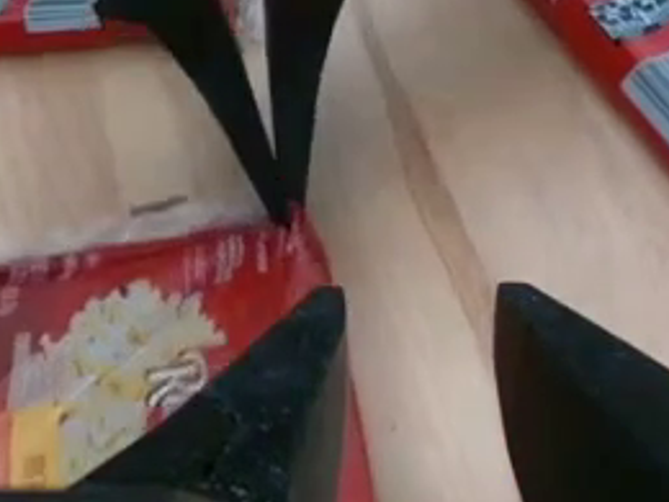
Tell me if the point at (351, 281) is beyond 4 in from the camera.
Yes.

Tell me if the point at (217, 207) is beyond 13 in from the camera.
No.

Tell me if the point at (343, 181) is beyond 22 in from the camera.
No.

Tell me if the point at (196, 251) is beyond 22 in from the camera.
No.

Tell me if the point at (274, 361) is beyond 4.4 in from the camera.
No.

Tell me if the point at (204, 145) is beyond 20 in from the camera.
No.

